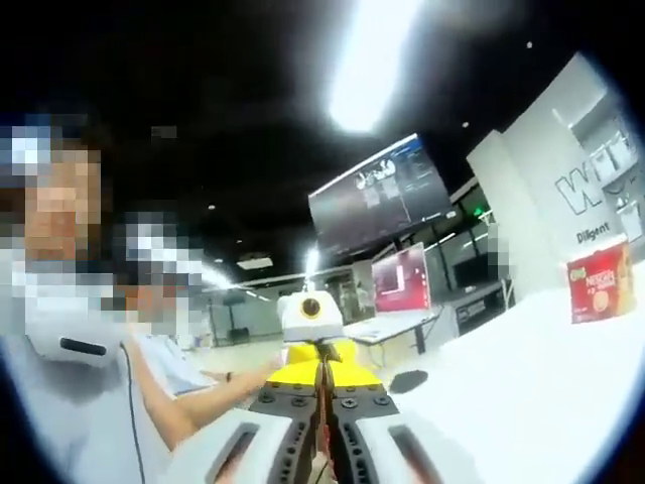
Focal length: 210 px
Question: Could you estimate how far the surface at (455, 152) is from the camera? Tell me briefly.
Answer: The range from the camera to the surface at (455, 152) is 231.3 centimeters.

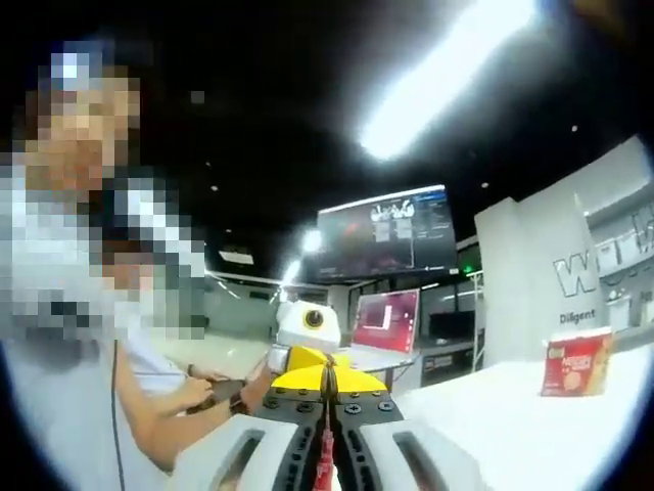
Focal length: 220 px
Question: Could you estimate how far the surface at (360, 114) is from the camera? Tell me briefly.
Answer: The range from the camera to the surface at (360, 114) is 161.3 centimeters.

